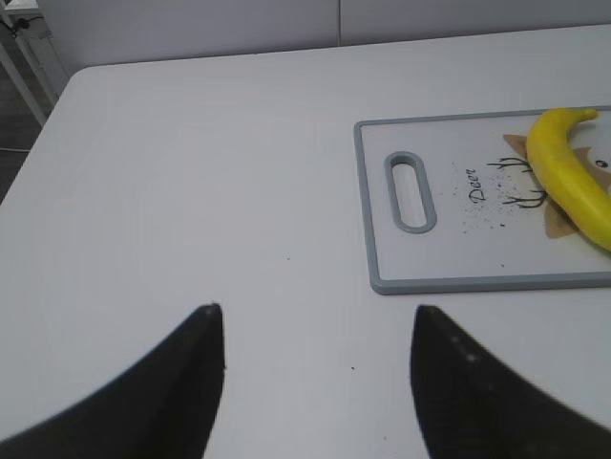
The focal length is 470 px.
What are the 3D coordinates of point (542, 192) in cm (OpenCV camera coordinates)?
(22.4, -2.1, 45.2)

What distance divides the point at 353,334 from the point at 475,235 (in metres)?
0.15

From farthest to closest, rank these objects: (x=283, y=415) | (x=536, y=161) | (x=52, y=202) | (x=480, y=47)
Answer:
(x=480, y=47) → (x=52, y=202) → (x=536, y=161) → (x=283, y=415)

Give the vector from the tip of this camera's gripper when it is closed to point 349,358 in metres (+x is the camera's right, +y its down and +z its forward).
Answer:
(0.030, 0.079, 0.244)

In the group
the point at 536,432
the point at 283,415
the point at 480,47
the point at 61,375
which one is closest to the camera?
the point at 536,432

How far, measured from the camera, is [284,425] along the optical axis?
0.34m

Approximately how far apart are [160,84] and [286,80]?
17.2cm

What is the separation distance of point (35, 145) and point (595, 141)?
632 mm

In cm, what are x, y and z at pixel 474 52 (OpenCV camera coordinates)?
(22.4, -21.8, 63.3)

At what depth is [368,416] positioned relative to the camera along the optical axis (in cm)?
33.5

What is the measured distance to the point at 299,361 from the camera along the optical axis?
366mm

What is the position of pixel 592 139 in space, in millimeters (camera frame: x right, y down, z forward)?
(298, -79, 496)

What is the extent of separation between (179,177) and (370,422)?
1.051 feet

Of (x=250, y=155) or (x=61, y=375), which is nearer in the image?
(x=61, y=375)

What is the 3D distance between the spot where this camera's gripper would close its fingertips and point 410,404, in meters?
0.25

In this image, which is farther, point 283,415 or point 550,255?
point 550,255

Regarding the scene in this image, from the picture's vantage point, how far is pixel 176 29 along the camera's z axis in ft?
2.14

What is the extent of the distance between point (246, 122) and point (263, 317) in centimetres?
26.8

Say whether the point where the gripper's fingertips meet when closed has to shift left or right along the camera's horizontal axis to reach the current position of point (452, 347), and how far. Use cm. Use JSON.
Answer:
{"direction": "right", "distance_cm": 2.7}

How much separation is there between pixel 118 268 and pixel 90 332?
6.5cm

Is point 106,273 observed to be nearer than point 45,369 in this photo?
No

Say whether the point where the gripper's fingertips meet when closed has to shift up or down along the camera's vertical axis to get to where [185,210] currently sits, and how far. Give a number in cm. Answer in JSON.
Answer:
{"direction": "up", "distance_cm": 3.6}

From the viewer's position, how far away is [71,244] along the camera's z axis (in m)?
0.46

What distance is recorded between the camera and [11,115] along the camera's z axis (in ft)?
6.37

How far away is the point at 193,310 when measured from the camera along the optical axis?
403 mm

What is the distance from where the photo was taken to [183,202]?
48.9cm

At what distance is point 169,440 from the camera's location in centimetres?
8.1
